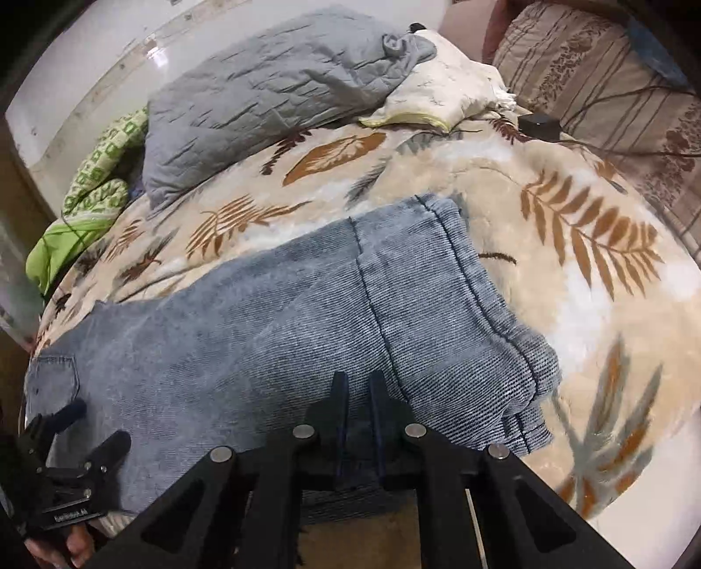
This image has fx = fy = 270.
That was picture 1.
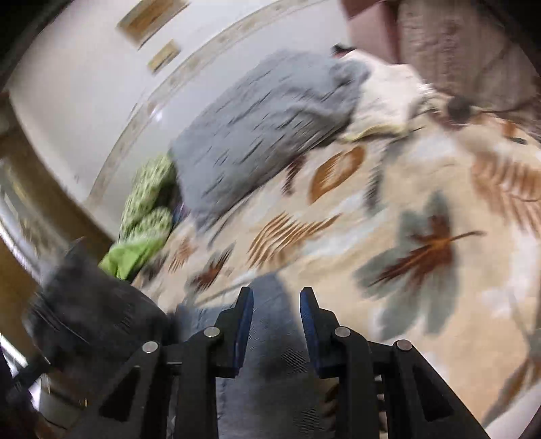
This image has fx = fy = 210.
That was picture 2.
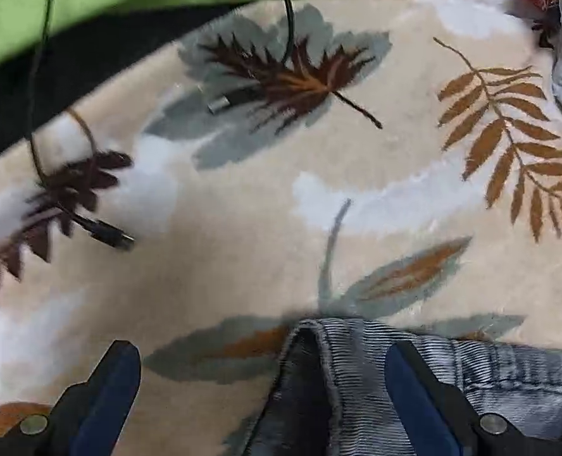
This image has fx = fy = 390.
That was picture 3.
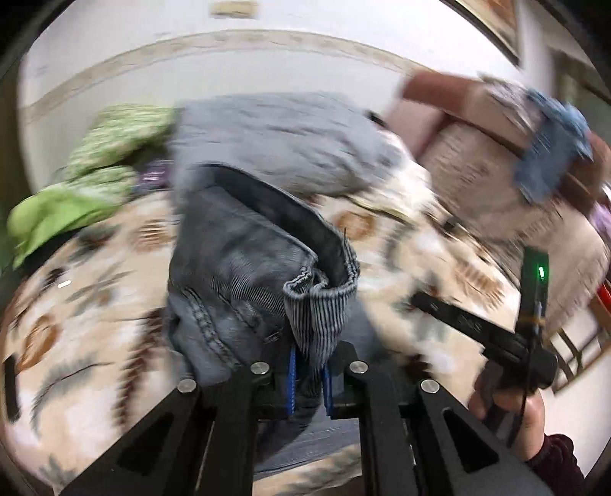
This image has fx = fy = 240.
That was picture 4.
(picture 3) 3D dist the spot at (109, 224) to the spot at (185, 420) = 111 mm.
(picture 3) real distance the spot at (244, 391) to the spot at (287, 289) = 51 mm.
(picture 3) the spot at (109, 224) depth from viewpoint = 198 mm.
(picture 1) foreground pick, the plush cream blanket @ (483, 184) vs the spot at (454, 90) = The plush cream blanket @ (483, 184).
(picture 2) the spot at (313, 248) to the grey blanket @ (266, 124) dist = 346 mm.
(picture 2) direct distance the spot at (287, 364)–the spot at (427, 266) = 157 mm.
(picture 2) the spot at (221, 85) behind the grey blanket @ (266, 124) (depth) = 276 mm.
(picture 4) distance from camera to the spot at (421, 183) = 648 mm.
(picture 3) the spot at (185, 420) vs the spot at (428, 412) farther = The spot at (185, 420).
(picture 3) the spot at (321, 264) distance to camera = 185 mm.
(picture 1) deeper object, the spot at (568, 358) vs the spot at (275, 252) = The spot at (275, 252).
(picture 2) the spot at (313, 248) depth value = 261 mm.
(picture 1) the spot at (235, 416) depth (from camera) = 122 mm.
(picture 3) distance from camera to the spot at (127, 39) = 209 mm.
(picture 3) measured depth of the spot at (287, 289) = 180 mm.
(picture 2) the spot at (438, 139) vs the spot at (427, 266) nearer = The spot at (427, 266).
